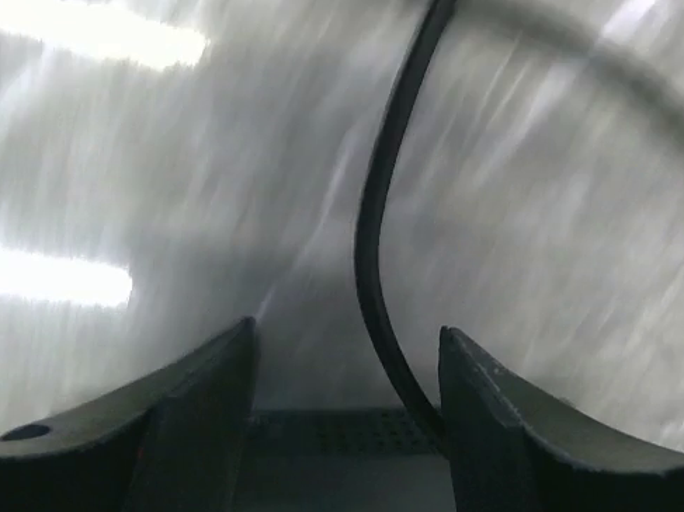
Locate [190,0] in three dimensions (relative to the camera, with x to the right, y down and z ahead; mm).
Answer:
(-36, -60, 132)

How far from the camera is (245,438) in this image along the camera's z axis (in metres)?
0.146

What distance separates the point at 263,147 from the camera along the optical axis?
0.143m

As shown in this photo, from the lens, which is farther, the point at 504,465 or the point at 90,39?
the point at 90,39

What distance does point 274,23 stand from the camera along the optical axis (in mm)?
136

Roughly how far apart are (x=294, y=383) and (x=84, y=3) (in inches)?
4.34

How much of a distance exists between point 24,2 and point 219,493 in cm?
11.7

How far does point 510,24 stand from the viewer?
14.7 cm

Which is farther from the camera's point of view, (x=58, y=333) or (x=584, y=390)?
(x=584, y=390)

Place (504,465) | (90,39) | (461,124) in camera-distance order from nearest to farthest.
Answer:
(504,465), (90,39), (461,124)

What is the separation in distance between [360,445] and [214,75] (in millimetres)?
105

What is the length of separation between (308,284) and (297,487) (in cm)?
5.4

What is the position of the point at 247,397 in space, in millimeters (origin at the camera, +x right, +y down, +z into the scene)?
(-25, 38, 148)

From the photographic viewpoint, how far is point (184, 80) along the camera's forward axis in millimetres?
136

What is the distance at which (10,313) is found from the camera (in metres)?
0.142

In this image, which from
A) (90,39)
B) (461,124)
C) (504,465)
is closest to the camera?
(504,465)

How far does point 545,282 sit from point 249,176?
3.77 inches

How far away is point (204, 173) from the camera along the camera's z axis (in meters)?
0.142

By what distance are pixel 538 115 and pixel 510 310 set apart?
0.194ft

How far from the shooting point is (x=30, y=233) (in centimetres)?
13.8

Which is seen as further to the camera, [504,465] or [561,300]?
[561,300]

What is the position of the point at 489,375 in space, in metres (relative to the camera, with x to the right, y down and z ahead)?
(0.028, 0.023, 0.104)

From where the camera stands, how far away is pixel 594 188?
0.539 feet
